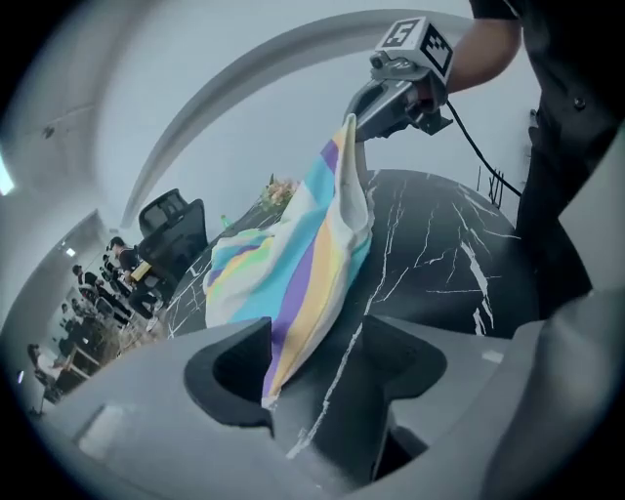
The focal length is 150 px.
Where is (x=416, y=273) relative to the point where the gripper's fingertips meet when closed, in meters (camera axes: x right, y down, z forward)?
(0.108, -0.021, 0.038)

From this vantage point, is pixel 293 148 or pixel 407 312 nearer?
pixel 407 312

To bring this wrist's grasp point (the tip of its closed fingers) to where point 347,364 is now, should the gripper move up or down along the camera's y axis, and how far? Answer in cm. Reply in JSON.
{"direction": "down", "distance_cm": 4.9}

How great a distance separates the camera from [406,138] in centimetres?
62.7

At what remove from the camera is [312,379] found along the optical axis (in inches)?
4.06

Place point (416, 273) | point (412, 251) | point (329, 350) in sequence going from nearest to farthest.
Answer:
1. point (329, 350)
2. point (416, 273)
3. point (412, 251)

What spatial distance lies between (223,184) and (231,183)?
0.284 ft

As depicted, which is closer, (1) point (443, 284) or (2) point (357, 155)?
(1) point (443, 284)

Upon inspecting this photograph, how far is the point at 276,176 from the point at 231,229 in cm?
56.8

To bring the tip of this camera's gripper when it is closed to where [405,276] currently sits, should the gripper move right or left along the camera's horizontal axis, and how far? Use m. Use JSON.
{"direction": "right", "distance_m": 0.095}

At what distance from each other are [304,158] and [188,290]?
0.860 metres

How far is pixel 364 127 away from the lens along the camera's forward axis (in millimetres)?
144

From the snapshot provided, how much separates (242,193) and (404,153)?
1.117 m

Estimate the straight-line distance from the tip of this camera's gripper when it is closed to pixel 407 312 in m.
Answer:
0.082

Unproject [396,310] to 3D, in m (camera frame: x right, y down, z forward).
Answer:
(0.080, 0.063, 0.127)

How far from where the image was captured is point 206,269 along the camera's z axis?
33.8cm

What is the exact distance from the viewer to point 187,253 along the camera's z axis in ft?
2.630

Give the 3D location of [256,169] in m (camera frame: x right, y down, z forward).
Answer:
(-0.396, -0.515, 0.891)

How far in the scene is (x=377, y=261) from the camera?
0.184m

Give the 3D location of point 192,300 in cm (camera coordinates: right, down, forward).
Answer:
(-26.0, 11.6, 25.0)

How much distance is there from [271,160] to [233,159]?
11.50 inches

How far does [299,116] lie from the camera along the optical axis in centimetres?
66.2

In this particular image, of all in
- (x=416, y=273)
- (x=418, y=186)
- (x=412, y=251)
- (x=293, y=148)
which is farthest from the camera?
(x=293, y=148)

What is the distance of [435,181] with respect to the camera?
0.305 metres

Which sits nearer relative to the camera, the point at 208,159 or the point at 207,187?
the point at 208,159

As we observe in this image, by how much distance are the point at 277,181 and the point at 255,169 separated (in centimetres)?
62.3

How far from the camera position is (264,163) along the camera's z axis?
860 millimetres
